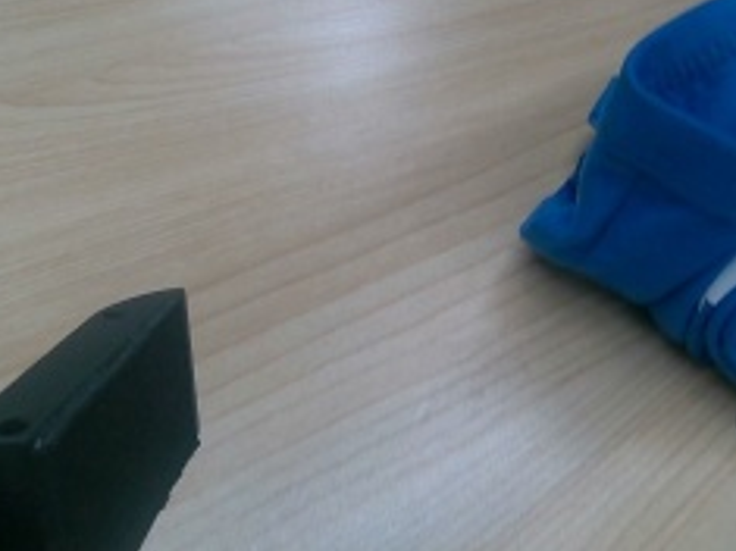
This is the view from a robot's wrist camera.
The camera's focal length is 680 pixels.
Operator: Looking at this photo, what's the depth of the surface at column 443, row 424?
Robot: Roughly 178 millimetres.
Operator: Looking at this photo, what's the depth of the surface at column 480, row 461?
Robot: Roughly 173 millimetres.
Operator: Looking at this photo, what's the depth of the surface at column 311, row 167?
Robot: Roughly 230 millimetres.
Operator: Looking at this photo, what's the depth of the surface at column 324, row 452?
Robot: Roughly 171 millimetres.
Operator: Looking at this photo, what's the depth of the surface at column 258, row 424?
Robot: Roughly 174 millimetres.
Operator: Looking at this photo, what's the depth of the surface at column 36, row 173?
Robot: Roughly 218 millimetres.
Operator: How far is the surface at column 480, row 461 away from the surface at column 214, row 67?
Robot: Roughly 173 millimetres.
Operator: Is the camera more than 490 millimetres away from the surface at column 214, row 67? True or false?
Robot: False.
